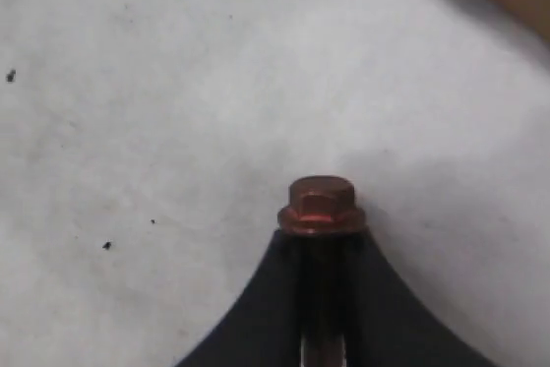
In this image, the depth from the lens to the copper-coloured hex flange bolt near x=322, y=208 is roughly 10 cm.
